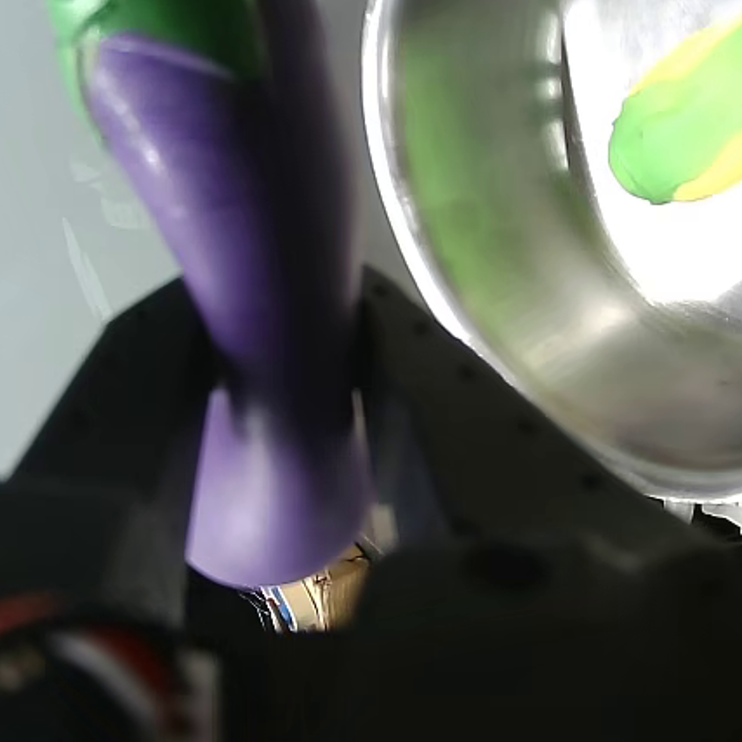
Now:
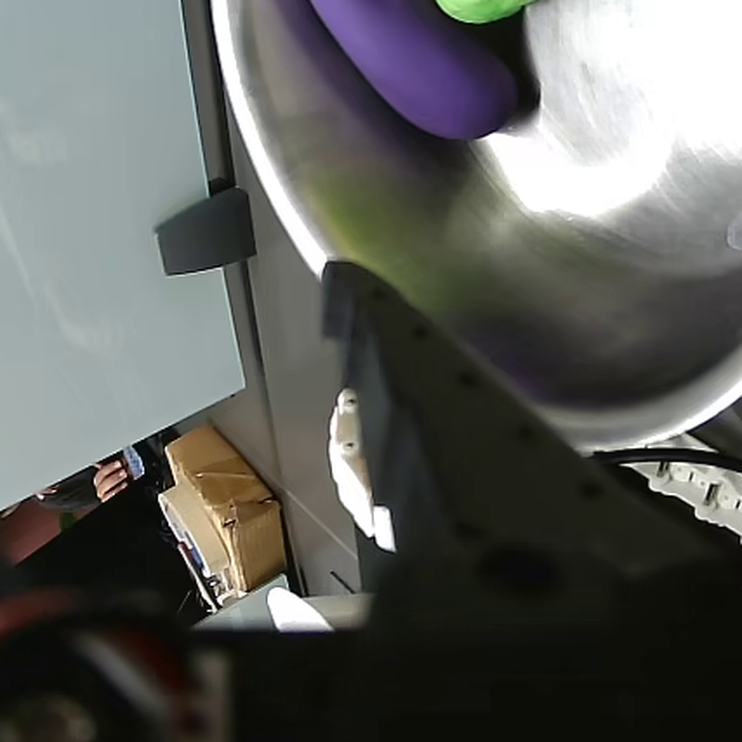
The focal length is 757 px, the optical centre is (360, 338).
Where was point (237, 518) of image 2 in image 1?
[329, 576]
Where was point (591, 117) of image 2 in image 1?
[697, 204]
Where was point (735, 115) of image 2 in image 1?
out of view
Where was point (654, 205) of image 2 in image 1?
out of view
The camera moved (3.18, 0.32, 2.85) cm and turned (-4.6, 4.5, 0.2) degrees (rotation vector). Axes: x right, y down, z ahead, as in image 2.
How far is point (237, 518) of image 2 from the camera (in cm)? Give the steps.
Same point in image 1: (329, 576)
Lens distortion: too large to triangulate
Depth ≈ 72.5 cm
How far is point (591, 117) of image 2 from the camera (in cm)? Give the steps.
Same point in image 1: (697, 204)
Lens distortion: too large to triangulate
Depth ≈ 26.0 cm
